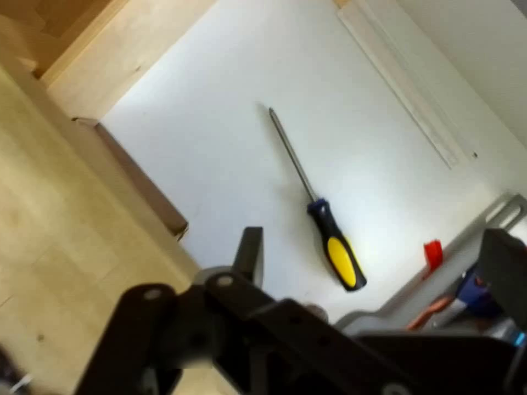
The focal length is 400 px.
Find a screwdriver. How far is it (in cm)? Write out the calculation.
Position in the image: (340, 255)
Opposite edges: (269, 114), (357, 289)
Size in pixels = √((357 - 269)² + (289 - 114)²) = 196 px
True size ≈ 19.2 cm
Distance = focal length · true size / size in pixels = 400 · 19.2 / 196 = 39.2 cm
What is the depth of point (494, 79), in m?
0.33
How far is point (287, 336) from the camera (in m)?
0.09
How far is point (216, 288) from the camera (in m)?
0.11
